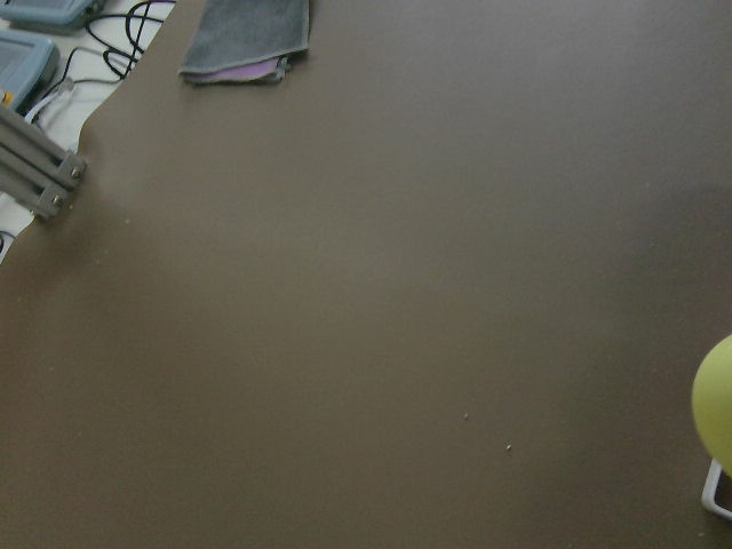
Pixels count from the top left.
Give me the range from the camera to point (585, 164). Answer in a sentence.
The range from the camera to point (585, 164) is 39.7 cm.
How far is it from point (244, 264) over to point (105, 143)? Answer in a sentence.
Going straight from point (244, 264) to point (105, 143) covers 26.5 cm.
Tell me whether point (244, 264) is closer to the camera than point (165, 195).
Yes.
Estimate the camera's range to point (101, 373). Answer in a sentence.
The picture puts point (101, 373) at a depth of 43.6 cm.
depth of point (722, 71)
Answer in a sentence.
The camera is separated from point (722, 71) by 40.1 cm.
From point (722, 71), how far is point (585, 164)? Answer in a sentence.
A string stretched from point (722, 71) to point (585, 164) would measure 12.8 cm.
